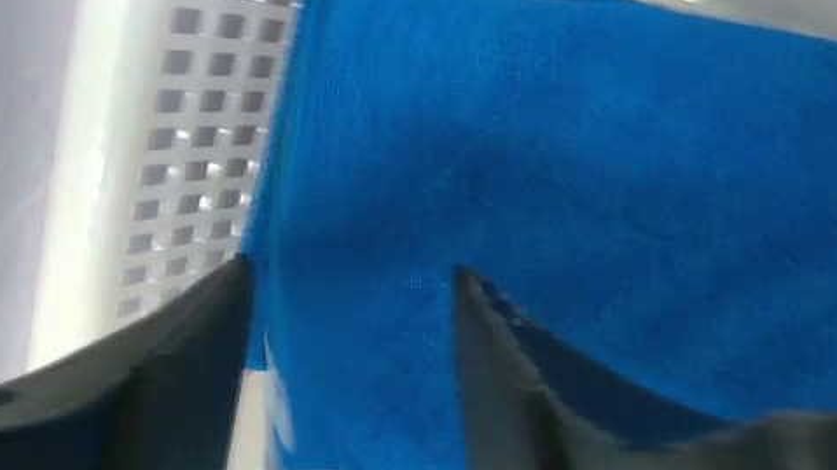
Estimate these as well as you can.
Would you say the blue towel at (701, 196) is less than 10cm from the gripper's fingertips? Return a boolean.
True

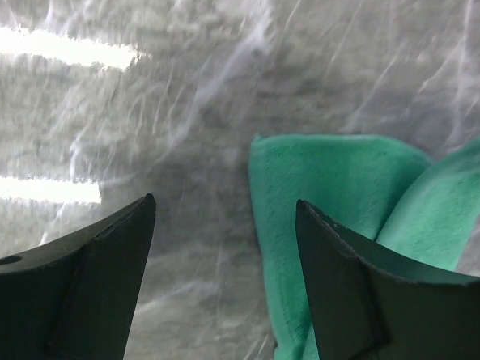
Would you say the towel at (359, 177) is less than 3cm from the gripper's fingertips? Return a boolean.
False

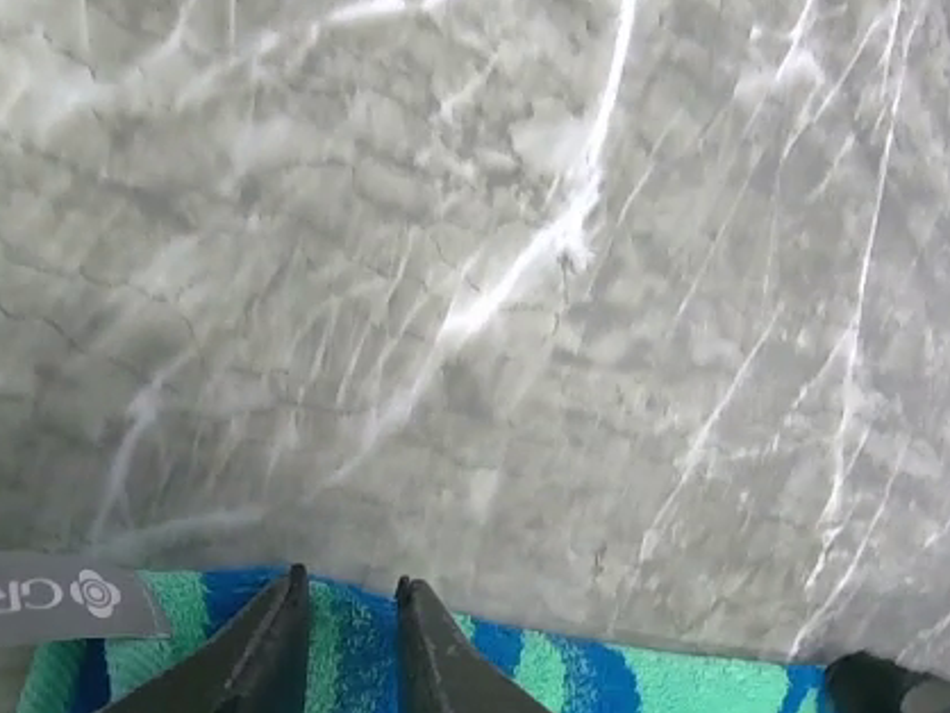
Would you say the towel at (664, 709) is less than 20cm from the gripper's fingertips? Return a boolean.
True

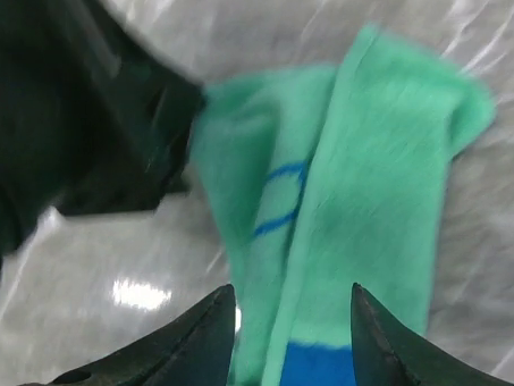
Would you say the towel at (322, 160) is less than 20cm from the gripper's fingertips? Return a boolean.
True

